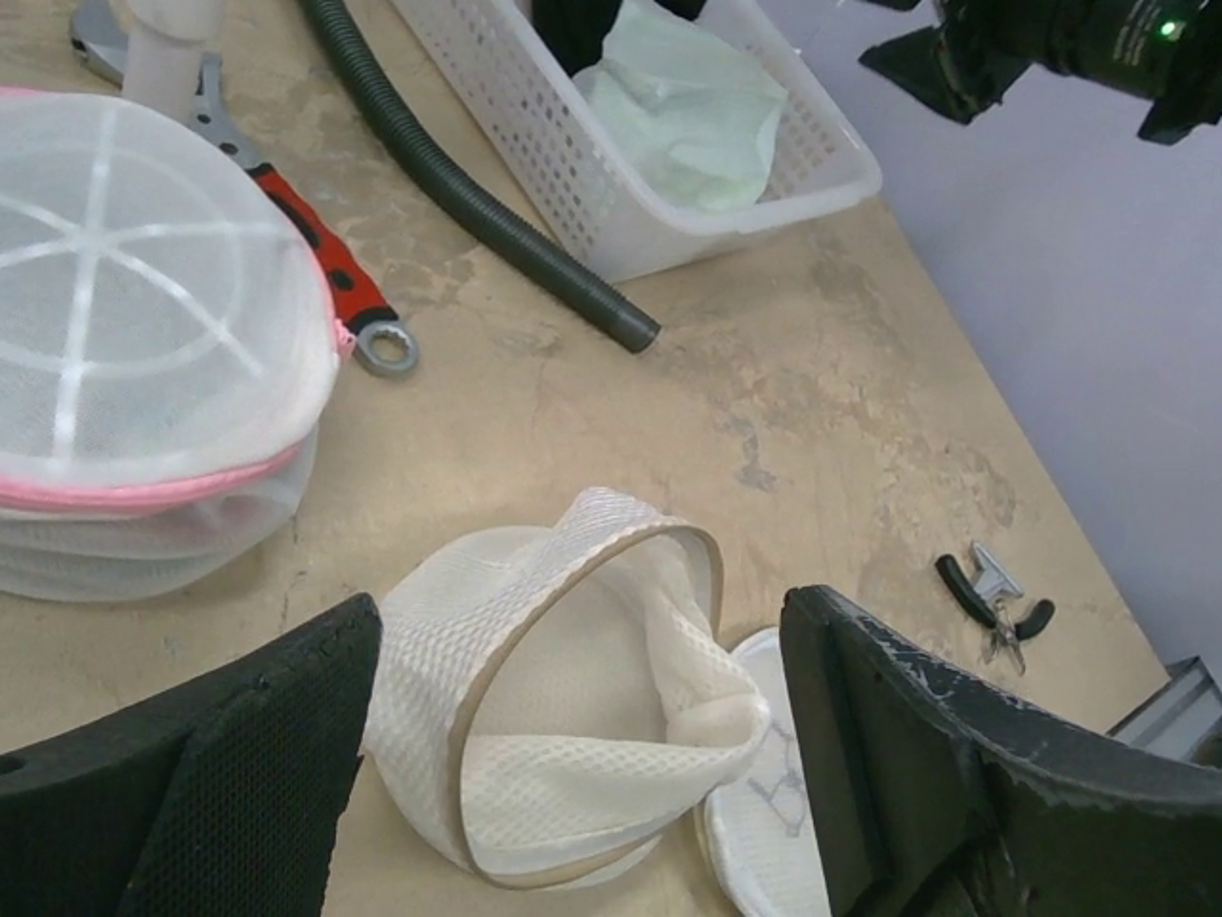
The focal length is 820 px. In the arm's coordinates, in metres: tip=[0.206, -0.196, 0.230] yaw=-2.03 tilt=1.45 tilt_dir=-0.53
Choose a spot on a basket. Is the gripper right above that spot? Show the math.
Basket: pixel (621, 228)
Spot straight below the gripper: (321, 820)
Gap right in the picture ≈ 0.085 m
Gap up in the picture ≈ 0.312 m
Picture right, in the arm's axes = (cos(yaw), sin(yaw)) = (cos(-2.03), sin(-2.03)) = (-0.443, -0.896)
Picture up, in the arm's axes = (-sin(yaw), cos(yaw)) = (0.896, -0.443)
Move = gap right × picture right + gap up × picture up = 0.085 × (-0.443, -0.896) + 0.312 × (0.896, -0.443) = (0.242, -0.214) m
Target = tip + move = (0.206, -0.196) + (0.242, -0.214) = (0.448, -0.410) m
Length of the move = √(0.242² + (-0.214)²) = 0.323 m
Lined up (within 0.02 m)? 0.323 ≥ 0.02, so no
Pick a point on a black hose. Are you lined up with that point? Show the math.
Black hose: pixel (503, 230)
Spot straight below the gripper: (321, 820)
Gap right in the picture ≈ 0.031 m
Gap up in the picture ≈ 0.326 m
Picture right, in the arm's axes = (cos(yaw), sin(yaw)) = (cos(-2.03), sin(-2.03)) = (-0.443, -0.896)
Picture up, in the arm's axes = (-sin(yaw), cos(yaw)) = (0.896, -0.443)
Move = gap right × picture right + gap up × picture up = 0.031 × (-0.443, -0.896) + 0.326 × (0.896, -0.443) = (0.278, -0.172) m
Target = tip + move = (0.206, -0.196) + (0.278, -0.172) = (0.484, -0.368) m
Length of the move = √(0.278² + (-0.172)²) = 0.327 m
Lined up (within 0.02 m)? 0.327 ≥ 0.02, so no
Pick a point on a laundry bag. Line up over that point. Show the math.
Laundry bag: pixel (571, 711)
Spot straight below the gripper: (321, 820)
Gap right in the picture ≈ 0.104 m
Gap up in the picture ≈ 0.059 m
Picture right, in the arm's axes = (cos(yaw), sin(yaw)) = (cos(-2.03), sin(-2.03)) = (-0.443, -0.896)
Picture up, in the arm's axes = (-sin(yaw), cos(yaw)) = (0.896, -0.443)
Move = gap right × picture right + gap up × picture up = 0.104 × (-0.443, -0.896) + 0.059 × (0.896, -0.443) = (0.007, -0.119) m
Target = tip + move = (0.206, -0.196) + (0.007, -0.119) = (0.213, -0.315) m
Length of the move = √(0.007² + (-0.119)²) = 0.119 m
Lined up already (within 0.02 m)? 0.119 ≥ 0.02, so no
